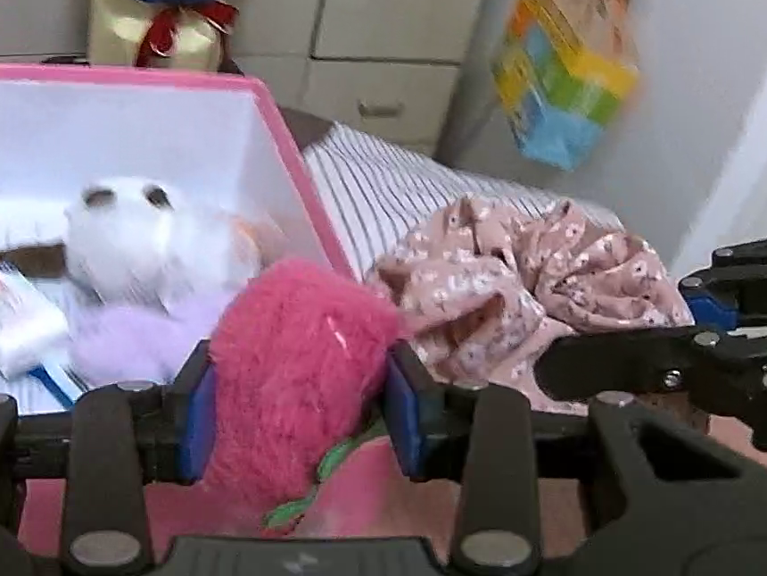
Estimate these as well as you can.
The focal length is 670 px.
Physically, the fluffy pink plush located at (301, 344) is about 2.1 in in length.
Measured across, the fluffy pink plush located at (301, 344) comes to 1.4 in.
